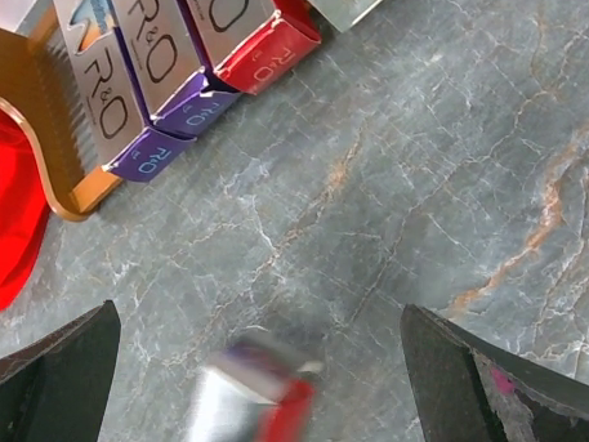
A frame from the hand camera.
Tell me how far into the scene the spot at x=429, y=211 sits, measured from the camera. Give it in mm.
269
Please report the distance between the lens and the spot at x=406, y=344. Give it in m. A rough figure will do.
0.15
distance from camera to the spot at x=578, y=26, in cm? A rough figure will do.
24
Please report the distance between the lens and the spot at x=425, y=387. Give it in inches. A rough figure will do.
5
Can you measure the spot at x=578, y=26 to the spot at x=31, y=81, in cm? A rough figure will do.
41
